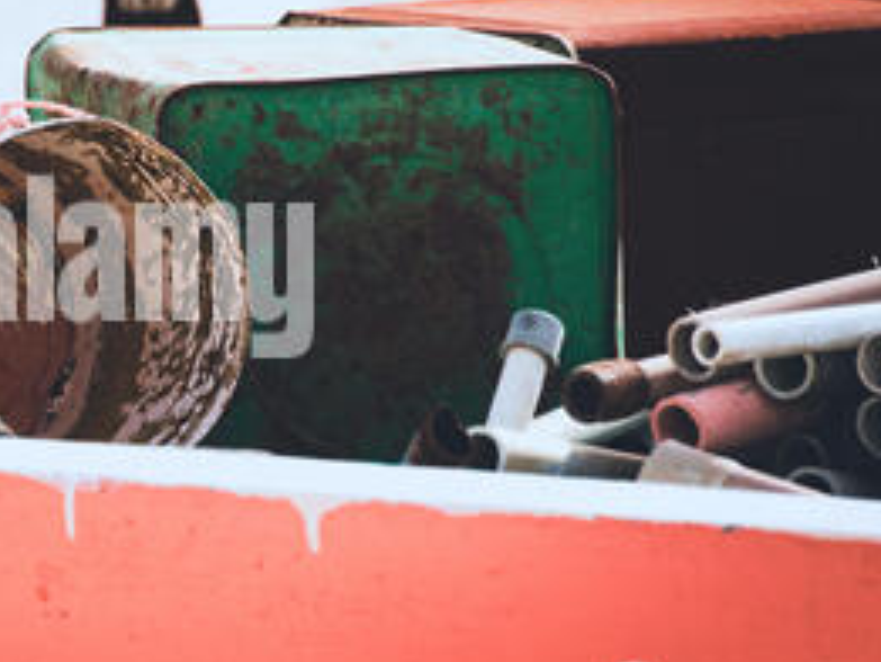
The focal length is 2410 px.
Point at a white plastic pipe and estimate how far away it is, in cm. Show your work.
Location: (707, 471)
Edge pixels: (646, 461), (808, 491)
Apparent span = sqrt((808 - 646)^2 + (491 - 461)^2) = 165 px
Actual span ≈ 7.3 cm
Distance from the camera = focal length * actual span / apparent span = 2410 * 7.3 / 165 = 106.6 cm
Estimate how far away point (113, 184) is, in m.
1.335
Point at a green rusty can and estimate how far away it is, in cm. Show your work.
Location: (386, 204)
Edge pixels: (55, 35), (616, 325)
Apparent span = sqrt((616 - 55)^2 + (325 - 35)^2) = 632 px
Actual span ≈ 33.4 cm
Distance from the camera = focal length * actual span / apparent span = 2410 * 33.4 / 632 = 127.4 cm
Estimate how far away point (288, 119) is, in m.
1.264
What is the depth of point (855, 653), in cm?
91.7
